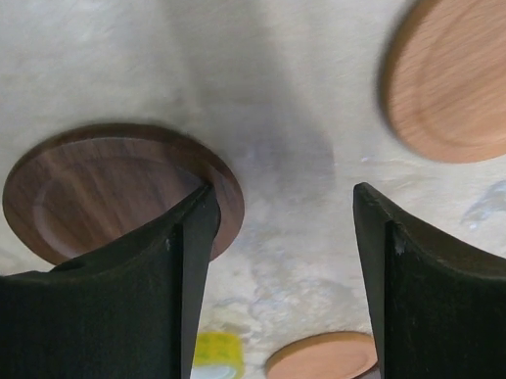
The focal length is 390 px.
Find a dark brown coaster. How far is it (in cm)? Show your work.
Position in the image: (92, 183)
Opposite edges: (2, 197), (240, 188)
Size in pixels = √((240 - 2)² + (197 - 188)²) = 238 px
Physical size ≈ 8.6 cm
Distance from the camera = focal length · physical size / size in pixels = 390 · 8.6 / 238 = 14.1 cm
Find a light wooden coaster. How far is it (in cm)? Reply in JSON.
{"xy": [490, 63], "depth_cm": 13.5}
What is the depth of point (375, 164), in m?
0.167
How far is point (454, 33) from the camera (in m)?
0.125
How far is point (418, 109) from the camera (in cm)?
14.2
